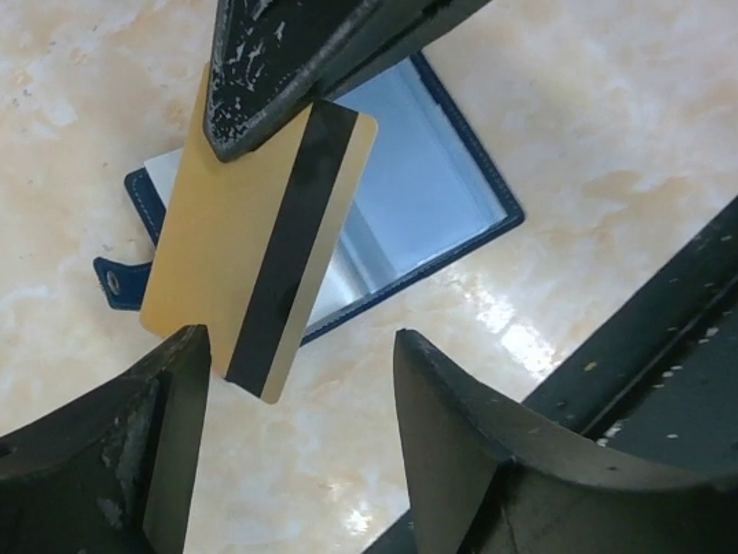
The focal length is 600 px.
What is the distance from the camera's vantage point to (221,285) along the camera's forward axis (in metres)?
0.17

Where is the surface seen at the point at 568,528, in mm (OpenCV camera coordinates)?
(17, 22, 54)

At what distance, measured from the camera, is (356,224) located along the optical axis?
0.27 meters

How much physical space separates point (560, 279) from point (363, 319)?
0.310ft

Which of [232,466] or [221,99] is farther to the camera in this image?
[232,466]

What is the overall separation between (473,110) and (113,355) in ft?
0.68

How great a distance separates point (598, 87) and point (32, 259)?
286mm

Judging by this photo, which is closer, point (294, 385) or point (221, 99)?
point (221, 99)

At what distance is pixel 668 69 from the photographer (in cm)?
31.4

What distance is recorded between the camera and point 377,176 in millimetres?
273

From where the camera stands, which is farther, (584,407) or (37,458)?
(584,407)

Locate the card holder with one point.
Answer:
[418, 172]

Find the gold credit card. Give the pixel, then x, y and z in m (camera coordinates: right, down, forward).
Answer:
[215,255], at (-0.045, -0.006, 0.168)

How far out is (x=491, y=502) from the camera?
0.07m

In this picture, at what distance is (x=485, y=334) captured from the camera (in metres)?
0.28

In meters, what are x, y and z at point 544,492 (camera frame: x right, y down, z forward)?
(0.016, 0.020, 0.058)

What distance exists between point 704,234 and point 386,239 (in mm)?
156

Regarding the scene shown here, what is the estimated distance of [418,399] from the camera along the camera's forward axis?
116 millimetres

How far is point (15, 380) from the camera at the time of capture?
0.25m
